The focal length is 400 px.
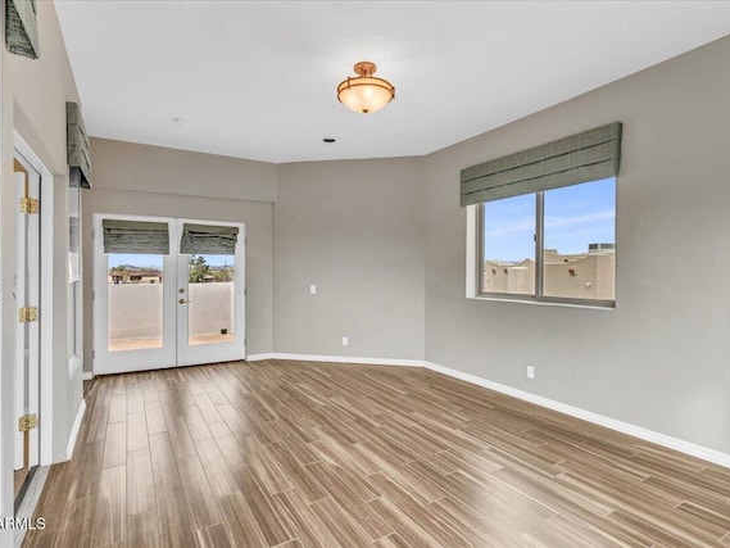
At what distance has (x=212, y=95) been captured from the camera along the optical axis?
3736 millimetres

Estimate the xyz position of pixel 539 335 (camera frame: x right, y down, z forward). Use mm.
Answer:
(1766, 623, 4043)

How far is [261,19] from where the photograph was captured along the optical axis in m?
2.62

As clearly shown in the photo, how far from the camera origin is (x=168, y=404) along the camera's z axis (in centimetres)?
398

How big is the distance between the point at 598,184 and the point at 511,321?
5.24 feet

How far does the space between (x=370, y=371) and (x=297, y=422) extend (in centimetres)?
189

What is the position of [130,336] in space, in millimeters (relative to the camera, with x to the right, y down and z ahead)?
(-3059, 820, 5185)

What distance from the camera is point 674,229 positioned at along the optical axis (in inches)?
121

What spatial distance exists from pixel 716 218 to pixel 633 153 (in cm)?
82

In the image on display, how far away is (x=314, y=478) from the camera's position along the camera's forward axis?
8.60 ft

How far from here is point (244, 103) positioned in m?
3.91

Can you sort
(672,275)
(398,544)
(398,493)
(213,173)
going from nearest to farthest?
(398,544) < (398,493) < (672,275) < (213,173)

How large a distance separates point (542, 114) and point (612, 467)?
323 cm

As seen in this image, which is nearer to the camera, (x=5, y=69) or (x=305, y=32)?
(x=5, y=69)

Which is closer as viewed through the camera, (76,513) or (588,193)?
(76,513)

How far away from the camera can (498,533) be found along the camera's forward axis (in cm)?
209

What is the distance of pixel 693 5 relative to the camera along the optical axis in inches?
97.7

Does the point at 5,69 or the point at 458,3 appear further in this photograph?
the point at 458,3

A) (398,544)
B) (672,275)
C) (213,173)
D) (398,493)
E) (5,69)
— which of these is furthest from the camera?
(213,173)

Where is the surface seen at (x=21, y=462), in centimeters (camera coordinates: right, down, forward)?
(-224, 123, 258)

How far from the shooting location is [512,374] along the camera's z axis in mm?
4312

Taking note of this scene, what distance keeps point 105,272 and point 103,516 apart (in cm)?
366

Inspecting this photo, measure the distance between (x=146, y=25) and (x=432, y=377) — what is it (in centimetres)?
445
